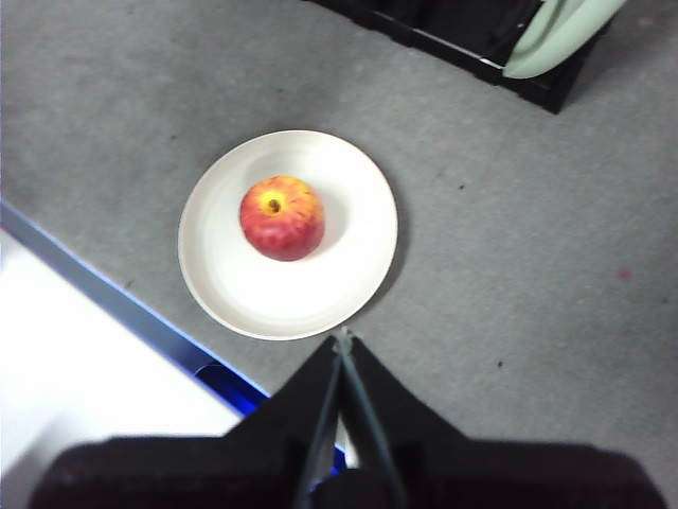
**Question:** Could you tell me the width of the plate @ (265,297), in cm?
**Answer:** About 20.1cm.

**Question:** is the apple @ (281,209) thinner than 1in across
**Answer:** No.

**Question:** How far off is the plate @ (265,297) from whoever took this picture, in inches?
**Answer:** It's 17.1in away.

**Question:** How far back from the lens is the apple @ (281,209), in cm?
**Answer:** The camera is 39.1cm from the apple @ (281,209).

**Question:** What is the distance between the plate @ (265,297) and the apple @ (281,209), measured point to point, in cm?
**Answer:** Just about 9.1cm.

